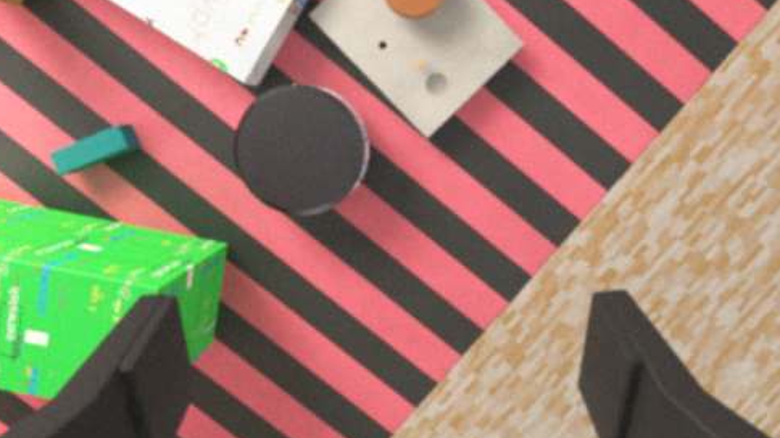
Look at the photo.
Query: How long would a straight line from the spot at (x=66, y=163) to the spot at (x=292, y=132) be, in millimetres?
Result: 160 millimeters
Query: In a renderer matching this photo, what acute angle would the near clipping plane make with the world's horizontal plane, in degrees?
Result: 11°
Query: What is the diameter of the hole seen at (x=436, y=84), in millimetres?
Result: 15 millimeters
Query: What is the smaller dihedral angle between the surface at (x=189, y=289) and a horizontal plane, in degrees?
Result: 90°
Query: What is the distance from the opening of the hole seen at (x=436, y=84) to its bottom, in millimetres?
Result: 4 millimeters
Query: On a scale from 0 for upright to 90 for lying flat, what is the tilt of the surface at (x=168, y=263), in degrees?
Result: 0°
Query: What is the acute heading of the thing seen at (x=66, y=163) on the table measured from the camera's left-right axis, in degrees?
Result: 22°
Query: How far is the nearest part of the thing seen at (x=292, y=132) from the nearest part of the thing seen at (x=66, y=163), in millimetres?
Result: 75 millimeters
